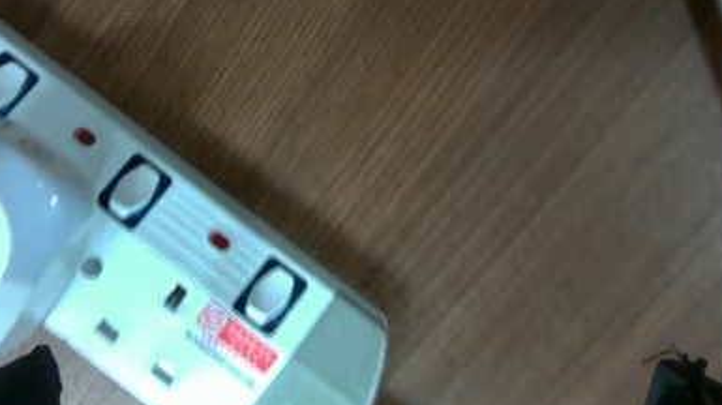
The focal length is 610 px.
Pixel (177, 190) lies at roughly 19 centimeters from the camera.
The distance from the camera to pixel (15, 175) is 16 centimeters.
The estimated depth of pixel (572, 229) from the camera is 20 centimeters.
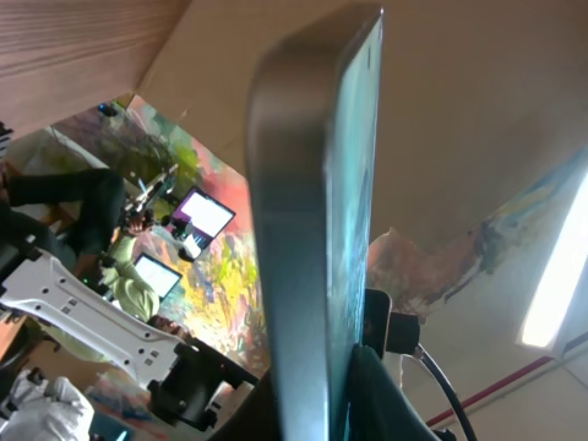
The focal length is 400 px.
Pixel (248, 324) lies at roughly 318 centimeters from the camera.
The distance from the camera to pixel (188, 175) is 247 centimeters.
The estimated depth of pixel (538, 64) from the camera is 73 centimeters.
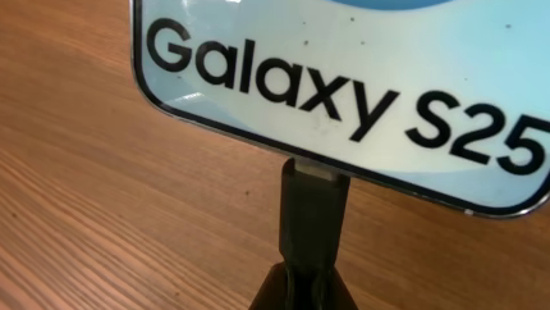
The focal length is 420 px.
Pixel (454, 256) lies at roughly 27 centimeters from the camera.
The distance from the camera to pixel (384, 149) is 6 centimeters.
The estimated depth of pixel (187, 292) from the camera is 35 centimeters.
